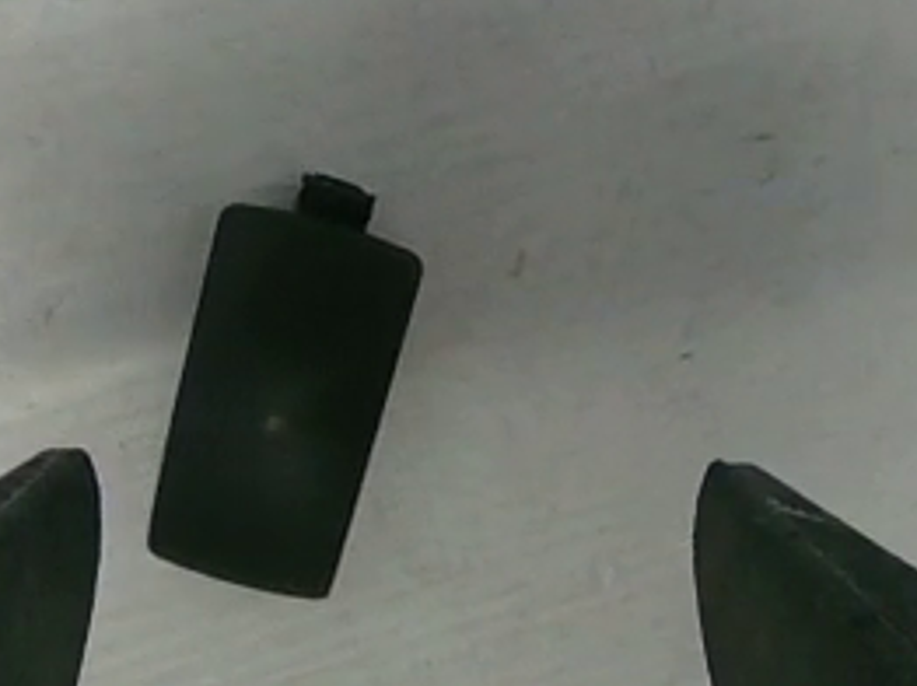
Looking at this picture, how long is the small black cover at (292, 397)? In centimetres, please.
5.8
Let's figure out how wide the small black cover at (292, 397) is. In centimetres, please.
2.6
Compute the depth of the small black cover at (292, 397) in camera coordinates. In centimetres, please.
17.9
